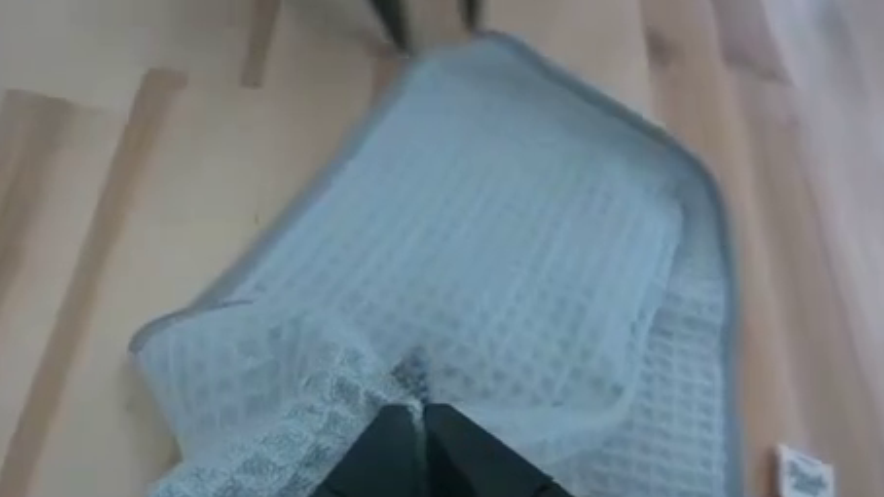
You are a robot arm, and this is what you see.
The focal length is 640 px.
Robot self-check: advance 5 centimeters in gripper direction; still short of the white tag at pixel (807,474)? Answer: yes
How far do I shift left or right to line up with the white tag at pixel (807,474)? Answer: It comes to 15.2 centimeters to the right.
